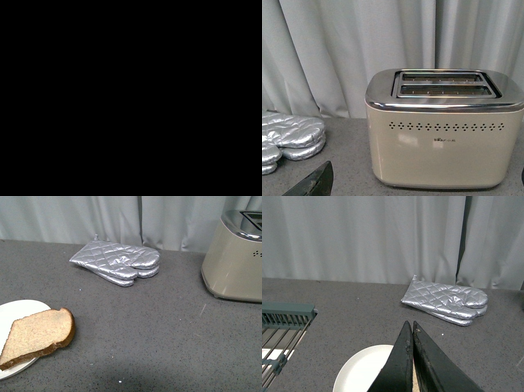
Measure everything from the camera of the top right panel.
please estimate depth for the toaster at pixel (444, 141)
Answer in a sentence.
It's 35 centimeters away.
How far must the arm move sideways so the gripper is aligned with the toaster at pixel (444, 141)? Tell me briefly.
Just about 5 centimeters right.
